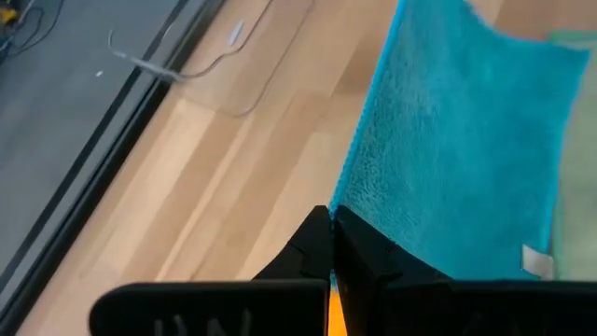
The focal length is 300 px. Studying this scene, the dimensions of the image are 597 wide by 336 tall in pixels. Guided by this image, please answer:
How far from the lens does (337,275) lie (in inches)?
3.48

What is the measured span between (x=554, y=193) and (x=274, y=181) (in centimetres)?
27.8

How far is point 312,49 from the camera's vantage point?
41.0cm

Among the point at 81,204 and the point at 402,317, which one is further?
the point at 81,204

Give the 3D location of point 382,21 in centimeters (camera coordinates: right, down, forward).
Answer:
(10.8, -19.8, 39.6)

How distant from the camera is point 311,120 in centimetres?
37.6

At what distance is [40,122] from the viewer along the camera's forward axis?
1847 mm

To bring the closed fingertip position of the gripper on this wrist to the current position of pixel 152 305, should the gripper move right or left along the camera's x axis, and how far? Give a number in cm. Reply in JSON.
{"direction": "left", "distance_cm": 2.7}

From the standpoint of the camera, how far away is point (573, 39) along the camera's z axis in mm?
322

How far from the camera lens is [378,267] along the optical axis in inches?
2.48

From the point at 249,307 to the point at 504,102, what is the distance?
336 millimetres

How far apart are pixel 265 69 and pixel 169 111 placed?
15.5 centimetres

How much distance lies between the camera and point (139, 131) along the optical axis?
1.434 ft

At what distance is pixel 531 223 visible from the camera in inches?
10.44

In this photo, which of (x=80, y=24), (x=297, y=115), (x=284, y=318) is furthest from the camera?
(x=80, y=24)

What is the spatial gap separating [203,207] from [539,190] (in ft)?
1.166

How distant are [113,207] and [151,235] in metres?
0.080

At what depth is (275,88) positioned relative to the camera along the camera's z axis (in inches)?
15.95

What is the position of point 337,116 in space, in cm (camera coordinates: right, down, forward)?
(4.4, -6.7, 36.8)

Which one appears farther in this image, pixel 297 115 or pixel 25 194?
pixel 25 194

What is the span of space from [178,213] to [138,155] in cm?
11.8

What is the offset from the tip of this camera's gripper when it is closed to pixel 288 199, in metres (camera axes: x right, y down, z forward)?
(-0.025, 0.014, 0.241)

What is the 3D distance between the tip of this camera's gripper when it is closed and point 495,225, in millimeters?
223

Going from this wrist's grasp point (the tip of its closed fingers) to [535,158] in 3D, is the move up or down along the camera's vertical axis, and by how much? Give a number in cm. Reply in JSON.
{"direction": "up", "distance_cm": 3.1}

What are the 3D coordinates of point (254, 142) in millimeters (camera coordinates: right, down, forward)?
(-60, -37, 387)

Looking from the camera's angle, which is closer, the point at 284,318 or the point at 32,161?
the point at 284,318

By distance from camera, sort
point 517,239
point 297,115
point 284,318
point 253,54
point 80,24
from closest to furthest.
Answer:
1. point 284,318
2. point 517,239
3. point 297,115
4. point 253,54
5. point 80,24
